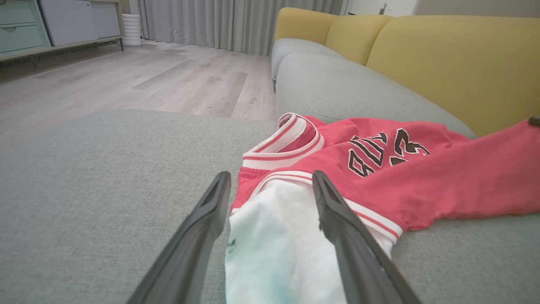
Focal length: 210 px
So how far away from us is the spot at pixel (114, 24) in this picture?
I'd estimate 204.8 cm.
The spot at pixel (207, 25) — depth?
Looks like 303.9 cm.
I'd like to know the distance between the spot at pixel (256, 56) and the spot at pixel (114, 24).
I'd say 173.2 cm.
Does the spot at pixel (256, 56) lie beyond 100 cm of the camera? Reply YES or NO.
YES
